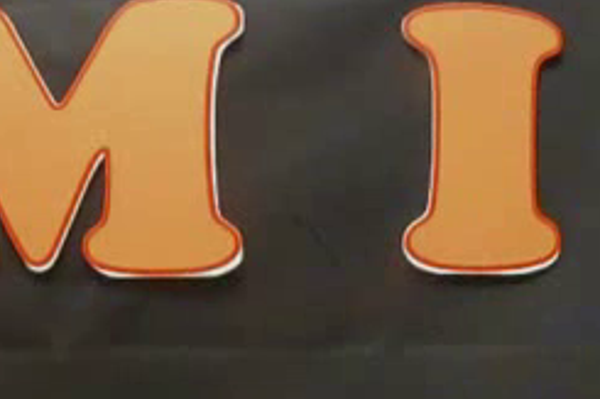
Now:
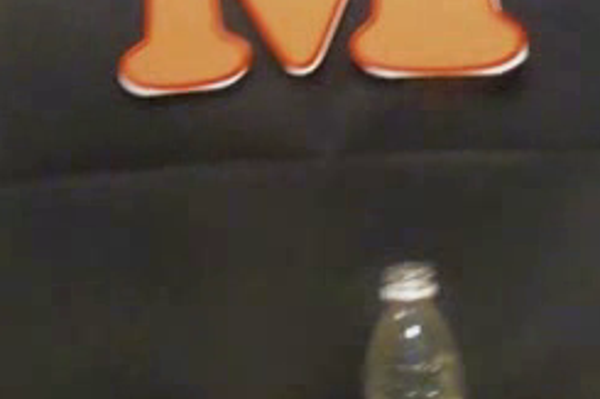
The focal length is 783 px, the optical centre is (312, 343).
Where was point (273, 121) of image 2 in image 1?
[16, 310]
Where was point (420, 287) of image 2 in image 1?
out of view
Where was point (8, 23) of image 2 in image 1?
out of view
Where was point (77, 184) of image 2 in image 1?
out of view
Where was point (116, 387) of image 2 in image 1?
out of view
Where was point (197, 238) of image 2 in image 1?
out of view
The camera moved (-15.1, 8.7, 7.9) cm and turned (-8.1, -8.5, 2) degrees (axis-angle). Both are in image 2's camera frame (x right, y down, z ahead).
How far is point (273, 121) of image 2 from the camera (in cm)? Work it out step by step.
In image 1: (16, 310)
Lens distortion: too large to triangulate
Depth by eye: about 66.0 cm
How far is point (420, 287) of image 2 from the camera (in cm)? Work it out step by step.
In image 1: out of view, so can't triangulate
Depth by eye: about 46.2 cm
